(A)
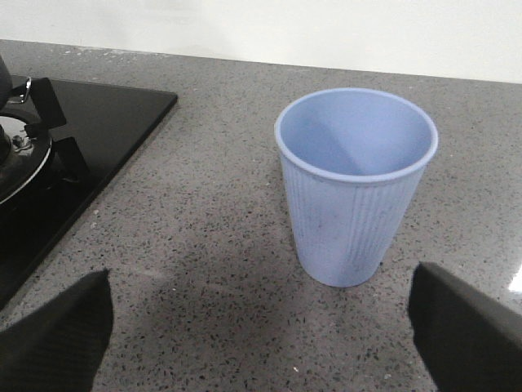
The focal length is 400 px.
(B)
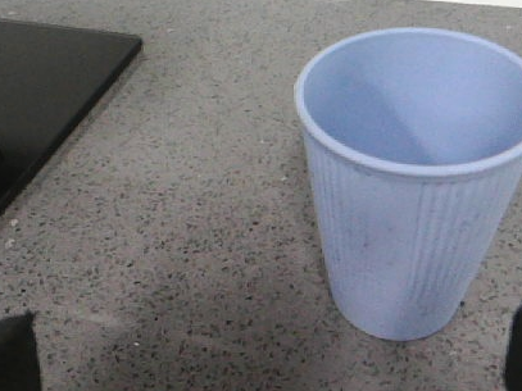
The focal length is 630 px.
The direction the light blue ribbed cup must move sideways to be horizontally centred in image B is left.
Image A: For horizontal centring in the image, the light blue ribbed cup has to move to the left.
